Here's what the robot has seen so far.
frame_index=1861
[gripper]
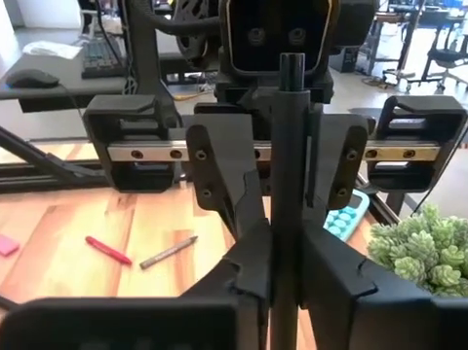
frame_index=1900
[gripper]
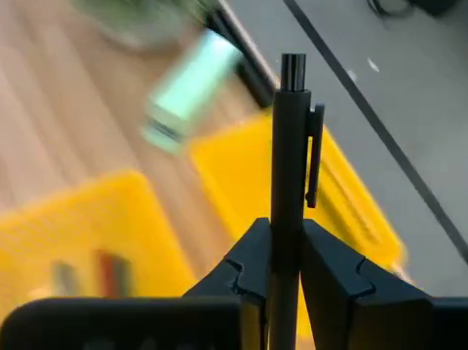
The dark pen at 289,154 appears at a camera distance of 0.089 meters.
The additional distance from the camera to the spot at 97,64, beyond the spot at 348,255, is 0.226 meters.
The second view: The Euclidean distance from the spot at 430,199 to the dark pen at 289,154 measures 1.572 meters.
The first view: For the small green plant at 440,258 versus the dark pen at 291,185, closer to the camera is the dark pen.
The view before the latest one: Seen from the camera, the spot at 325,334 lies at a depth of 0.078 meters.
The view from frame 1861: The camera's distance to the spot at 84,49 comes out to 1.162 meters.
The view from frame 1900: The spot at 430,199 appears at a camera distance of 1.382 meters.
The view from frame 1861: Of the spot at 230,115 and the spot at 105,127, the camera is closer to the spot at 230,115.
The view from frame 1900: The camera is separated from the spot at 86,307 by 0.036 meters.
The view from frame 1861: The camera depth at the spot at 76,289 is 0.393 meters.
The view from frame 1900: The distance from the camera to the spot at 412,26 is 1.794 meters.
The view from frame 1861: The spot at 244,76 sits 0.160 meters from the camera.
